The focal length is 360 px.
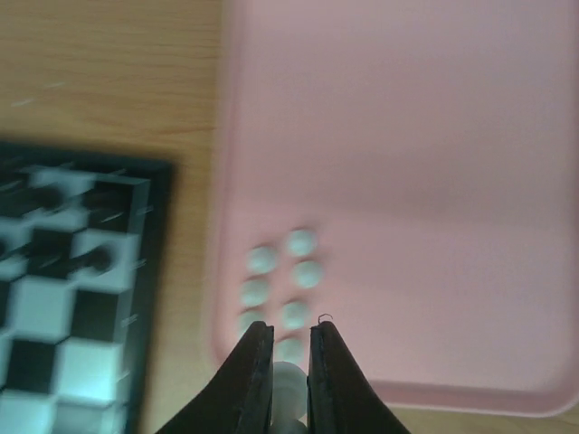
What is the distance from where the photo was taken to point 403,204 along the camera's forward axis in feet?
0.709

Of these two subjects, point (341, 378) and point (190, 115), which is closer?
point (341, 378)

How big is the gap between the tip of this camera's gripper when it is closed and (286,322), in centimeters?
11.8

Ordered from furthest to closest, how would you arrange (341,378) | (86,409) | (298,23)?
(298,23)
(86,409)
(341,378)

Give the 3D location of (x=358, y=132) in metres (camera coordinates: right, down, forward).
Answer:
(0.043, -0.052, 0.220)

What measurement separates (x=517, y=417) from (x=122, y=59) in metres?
0.330

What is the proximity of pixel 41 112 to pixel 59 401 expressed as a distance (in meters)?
0.177

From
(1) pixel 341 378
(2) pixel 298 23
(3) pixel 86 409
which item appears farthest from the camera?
(2) pixel 298 23

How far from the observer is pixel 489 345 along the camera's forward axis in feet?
0.686

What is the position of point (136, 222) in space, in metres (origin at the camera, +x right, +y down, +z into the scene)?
(-0.089, 0.004, 0.205)

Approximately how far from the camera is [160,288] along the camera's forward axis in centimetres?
21.5

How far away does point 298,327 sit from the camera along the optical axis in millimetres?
209

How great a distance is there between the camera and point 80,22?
231mm

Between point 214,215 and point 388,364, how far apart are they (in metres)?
0.137

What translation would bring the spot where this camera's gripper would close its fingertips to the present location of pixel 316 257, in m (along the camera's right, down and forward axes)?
(0.015, -0.009, 0.119)

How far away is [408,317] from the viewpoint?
21.1 cm

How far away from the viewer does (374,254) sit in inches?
8.43

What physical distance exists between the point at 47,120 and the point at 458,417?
315 millimetres

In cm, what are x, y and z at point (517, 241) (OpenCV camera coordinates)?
(13.8, 1.5, 21.3)

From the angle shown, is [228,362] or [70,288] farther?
[70,288]

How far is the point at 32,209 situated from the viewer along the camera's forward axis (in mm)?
205

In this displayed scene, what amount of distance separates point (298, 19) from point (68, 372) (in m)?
0.253

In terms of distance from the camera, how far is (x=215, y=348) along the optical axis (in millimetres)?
208

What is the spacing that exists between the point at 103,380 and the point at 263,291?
0.337ft

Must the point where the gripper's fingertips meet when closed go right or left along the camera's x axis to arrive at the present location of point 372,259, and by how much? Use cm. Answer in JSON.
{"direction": "right", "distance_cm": 4.9}

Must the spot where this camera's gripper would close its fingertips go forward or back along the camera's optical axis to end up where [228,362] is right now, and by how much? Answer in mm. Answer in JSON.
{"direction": "back", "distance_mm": 29}
